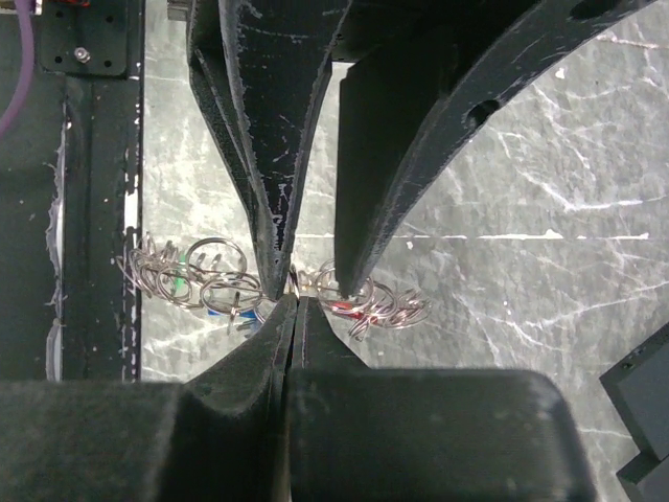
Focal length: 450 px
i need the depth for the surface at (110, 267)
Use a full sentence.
Along the camera's viewing axis, the surface at (110, 267) is 0.393 meters out.
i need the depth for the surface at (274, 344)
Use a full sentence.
Along the camera's viewing axis, the surface at (274, 344) is 0.099 meters out.
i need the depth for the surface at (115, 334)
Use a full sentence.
Along the camera's viewing axis, the surface at (115, 334) is 0.393 meters out.
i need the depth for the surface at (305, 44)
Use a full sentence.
Along the camera's viewing axis, the surface at (305, 44) is 0.080 meters out.
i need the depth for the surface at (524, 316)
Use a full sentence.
Along the camera's viewing axis, the surface at (524, 316) is 0.486 meters out.
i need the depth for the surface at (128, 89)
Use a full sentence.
Along the camera's viewing axis, the surface at (128, 89) is 0.400 meters out.
